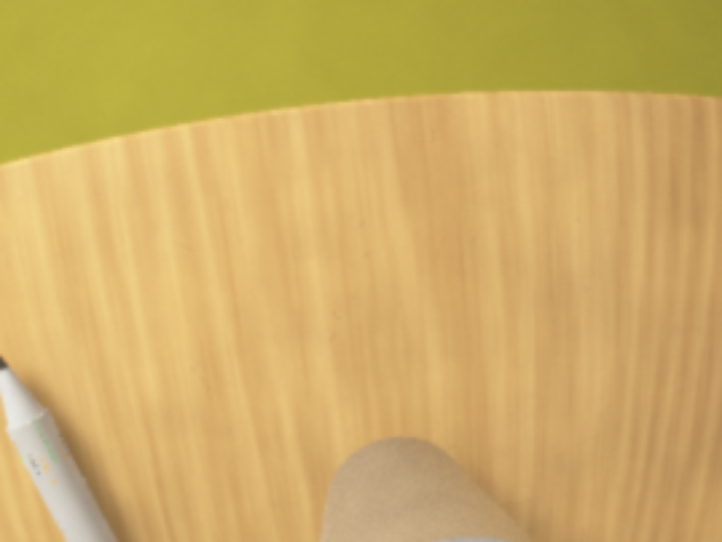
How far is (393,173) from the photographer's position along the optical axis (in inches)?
9.15

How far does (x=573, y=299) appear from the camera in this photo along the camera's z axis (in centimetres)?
24.8

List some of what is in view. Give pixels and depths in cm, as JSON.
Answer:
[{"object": "marker", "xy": [65, 492], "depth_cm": 21.8}]

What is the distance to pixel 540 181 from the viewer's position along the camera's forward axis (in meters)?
0.239

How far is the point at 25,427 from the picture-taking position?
211mm

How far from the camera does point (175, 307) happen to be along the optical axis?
0.230 metres

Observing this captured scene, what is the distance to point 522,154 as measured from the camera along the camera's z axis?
23.7 cm
